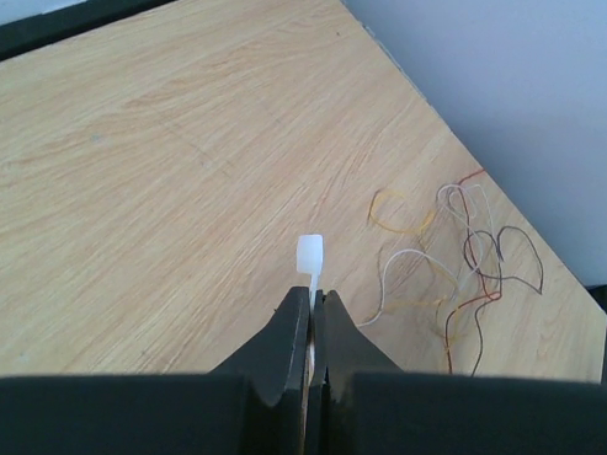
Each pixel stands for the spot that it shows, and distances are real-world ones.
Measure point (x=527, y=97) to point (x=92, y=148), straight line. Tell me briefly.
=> Around 590 mm, point to point.
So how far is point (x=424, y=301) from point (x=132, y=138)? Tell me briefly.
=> Around 327 mm.
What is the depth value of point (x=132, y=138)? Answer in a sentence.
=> Point (x=132, y=138) sits about 395 mm away.
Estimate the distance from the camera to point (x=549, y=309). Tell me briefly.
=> Around 648 mm.
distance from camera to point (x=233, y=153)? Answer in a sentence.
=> Its depth is about 449 mm.
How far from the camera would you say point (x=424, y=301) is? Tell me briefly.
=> 509 mm.
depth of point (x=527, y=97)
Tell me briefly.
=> Somewhere near 689 mm.
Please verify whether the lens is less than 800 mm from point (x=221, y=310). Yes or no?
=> yes
